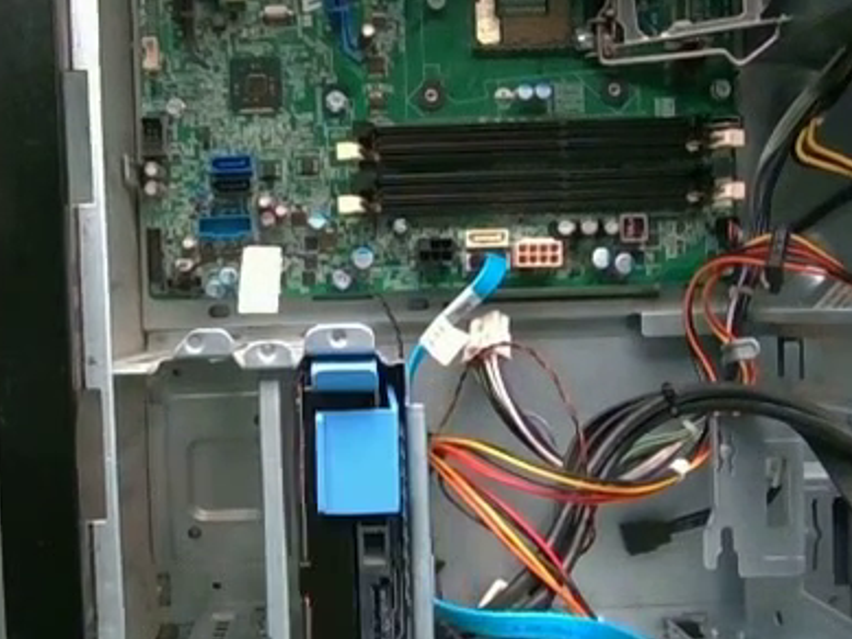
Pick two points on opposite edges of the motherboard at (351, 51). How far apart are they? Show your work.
Actual size: about 24.1 cm
Opposite edges: (139, 51), (743, 51)
Size in the image = 743 - 139 = 604 px
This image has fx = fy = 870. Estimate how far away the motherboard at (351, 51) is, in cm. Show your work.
Depth = focal length * actual size / size in the image = 870 * 24.1 / 604 = 34.7 cm
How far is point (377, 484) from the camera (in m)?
0.218
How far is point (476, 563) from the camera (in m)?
0.376
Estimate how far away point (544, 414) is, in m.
0.370
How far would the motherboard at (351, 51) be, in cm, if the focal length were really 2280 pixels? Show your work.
Depth = focal length * actual size / size in the image = 2280 * 24.1 / 604 = 91.0 cm
